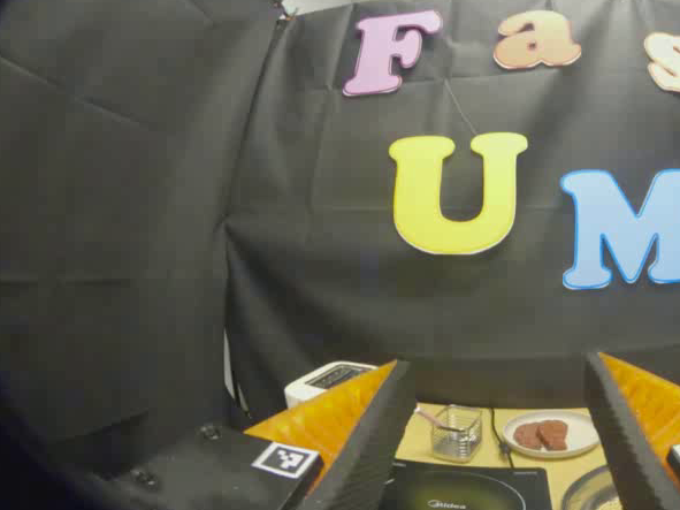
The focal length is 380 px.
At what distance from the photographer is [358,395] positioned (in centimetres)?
13.4

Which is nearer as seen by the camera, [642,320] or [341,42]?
[642,320]

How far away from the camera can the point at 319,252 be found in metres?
1.00

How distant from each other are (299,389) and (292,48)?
1.24 meters

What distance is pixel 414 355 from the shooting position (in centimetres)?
89.5

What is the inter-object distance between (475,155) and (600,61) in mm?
504

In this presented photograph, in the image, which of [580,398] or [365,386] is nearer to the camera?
[365,386]

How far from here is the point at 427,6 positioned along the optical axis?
0.99 m

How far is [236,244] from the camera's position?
1110 mm

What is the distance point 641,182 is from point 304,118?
99.9 cm

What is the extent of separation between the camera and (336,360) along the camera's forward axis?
996mm

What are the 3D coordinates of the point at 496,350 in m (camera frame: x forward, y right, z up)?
(0.806, 0.354, -0.273)

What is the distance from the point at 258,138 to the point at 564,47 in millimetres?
995

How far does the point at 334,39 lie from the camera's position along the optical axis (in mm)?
1107

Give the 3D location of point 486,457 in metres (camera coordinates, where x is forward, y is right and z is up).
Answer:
(0.596, 0.232, -0.472)

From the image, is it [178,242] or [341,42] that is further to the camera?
[341,42]

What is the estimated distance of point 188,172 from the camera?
0.95 m
